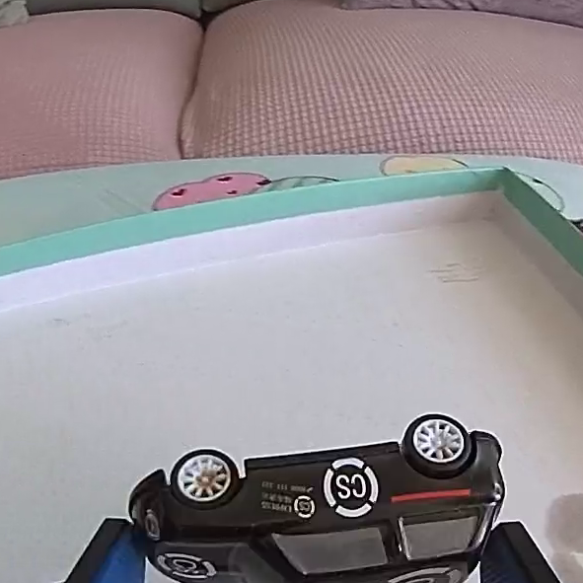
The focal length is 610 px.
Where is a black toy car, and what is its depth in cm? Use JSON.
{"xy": [330, 533], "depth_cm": 10.0}
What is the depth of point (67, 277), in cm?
24.6
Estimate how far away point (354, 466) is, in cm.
10.7
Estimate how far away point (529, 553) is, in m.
0.100
